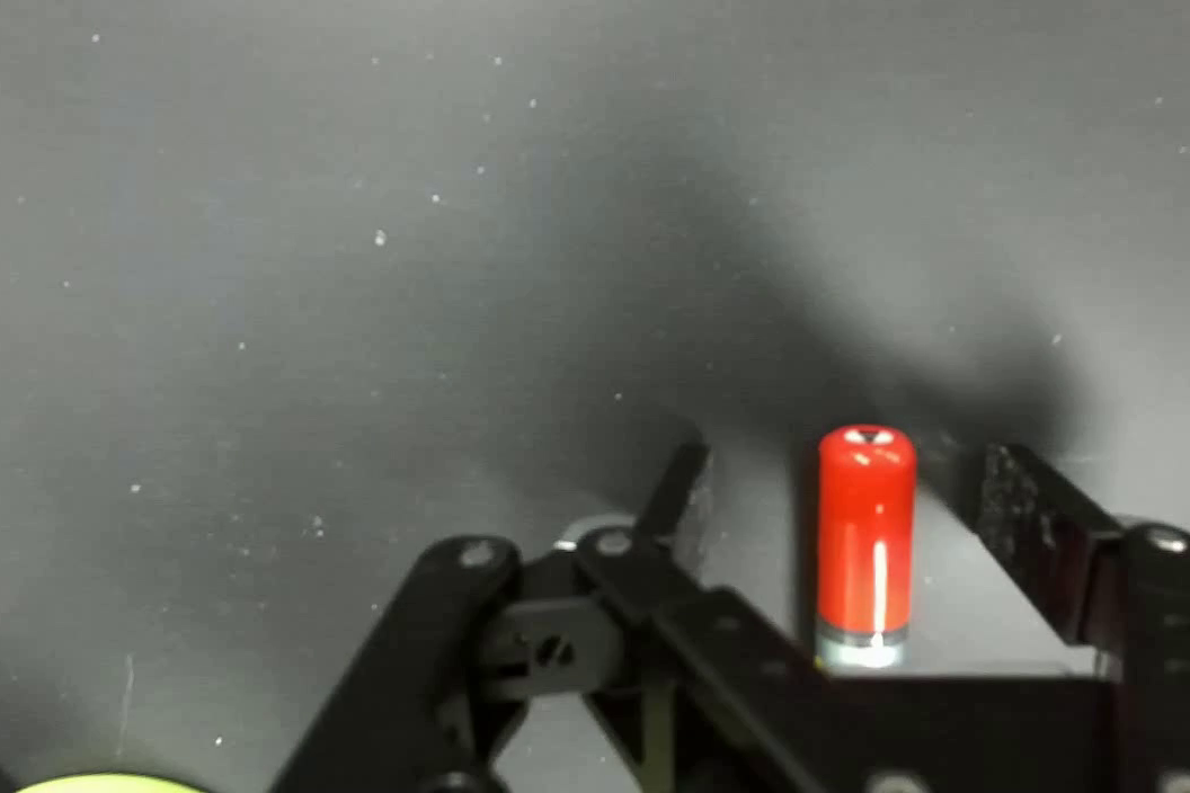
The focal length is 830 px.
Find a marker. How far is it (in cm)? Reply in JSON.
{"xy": [866, 534], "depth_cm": 15.7}
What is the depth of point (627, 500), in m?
0.17
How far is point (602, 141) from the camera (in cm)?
15.2
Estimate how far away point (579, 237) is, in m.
0.15
